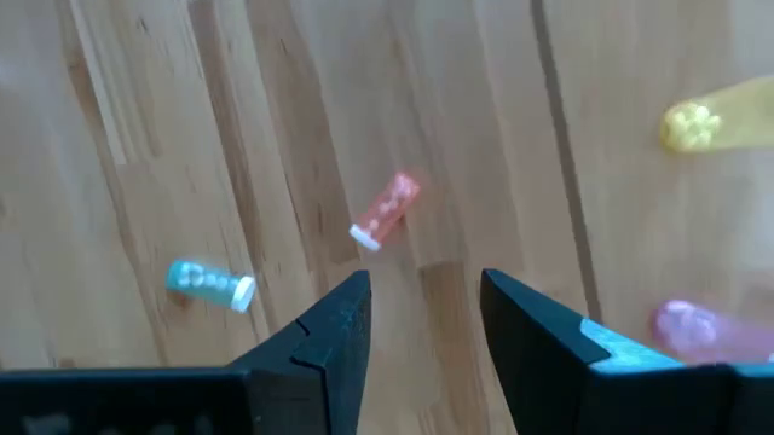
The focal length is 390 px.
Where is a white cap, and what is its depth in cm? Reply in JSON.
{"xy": [246, 285], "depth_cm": 30.5}
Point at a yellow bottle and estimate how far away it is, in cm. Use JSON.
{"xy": [723, 120], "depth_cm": 32.0}
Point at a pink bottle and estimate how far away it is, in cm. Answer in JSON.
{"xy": [708, 337], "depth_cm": 34.1}
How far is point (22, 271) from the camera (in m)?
0.310
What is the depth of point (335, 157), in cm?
31.2
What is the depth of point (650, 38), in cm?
31.1
